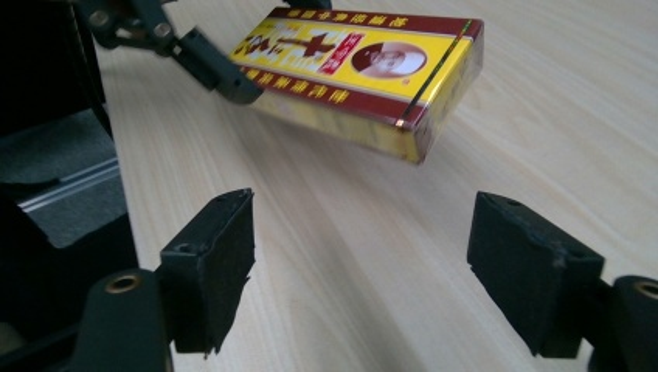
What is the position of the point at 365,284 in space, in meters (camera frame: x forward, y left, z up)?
(0.172, -0.019, -0.050)

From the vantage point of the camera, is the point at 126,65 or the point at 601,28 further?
the point at 126,65

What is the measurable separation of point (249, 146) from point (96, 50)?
0.227 metres

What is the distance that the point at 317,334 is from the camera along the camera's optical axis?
0.160 meters

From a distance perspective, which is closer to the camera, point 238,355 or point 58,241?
point 238,355

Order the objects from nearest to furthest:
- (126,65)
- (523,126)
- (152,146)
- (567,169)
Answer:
1. (567,169)
2. (523,126)
3. (152,146)
4. (126,65)

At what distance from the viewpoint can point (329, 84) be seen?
0.142m

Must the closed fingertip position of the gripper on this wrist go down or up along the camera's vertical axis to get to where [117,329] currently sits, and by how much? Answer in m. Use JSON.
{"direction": "down", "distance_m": 0.016}

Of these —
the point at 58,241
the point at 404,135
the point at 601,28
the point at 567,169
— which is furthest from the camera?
the point at 58,241

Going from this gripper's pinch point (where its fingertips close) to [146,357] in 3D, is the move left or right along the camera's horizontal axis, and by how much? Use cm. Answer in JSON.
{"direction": "left", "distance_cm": 3.5}

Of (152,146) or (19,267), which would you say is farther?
(19,267)

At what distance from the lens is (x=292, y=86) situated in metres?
0.151

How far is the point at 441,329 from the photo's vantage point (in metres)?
0.156

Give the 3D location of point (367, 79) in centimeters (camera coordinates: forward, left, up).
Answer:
(13.6, -1.6, 4.3)

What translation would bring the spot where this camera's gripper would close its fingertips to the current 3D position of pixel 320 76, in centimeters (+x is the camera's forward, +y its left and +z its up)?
(3.5, 1.2, 5.4)

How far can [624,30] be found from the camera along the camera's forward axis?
26.3cm

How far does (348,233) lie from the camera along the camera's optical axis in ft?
0.620

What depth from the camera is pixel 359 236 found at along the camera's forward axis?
0.187 m

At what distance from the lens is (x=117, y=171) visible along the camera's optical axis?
1077mm

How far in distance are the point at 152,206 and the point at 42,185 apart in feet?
3.836

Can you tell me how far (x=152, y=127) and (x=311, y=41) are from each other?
158 millimetres

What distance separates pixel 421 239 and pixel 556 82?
6.38 inches

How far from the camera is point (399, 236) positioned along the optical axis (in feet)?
0.606

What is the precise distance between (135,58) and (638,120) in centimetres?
40.0

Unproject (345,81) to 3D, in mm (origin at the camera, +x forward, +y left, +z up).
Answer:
(140, -7, 43)

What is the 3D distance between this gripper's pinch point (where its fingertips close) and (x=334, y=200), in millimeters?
90

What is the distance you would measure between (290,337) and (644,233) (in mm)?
186
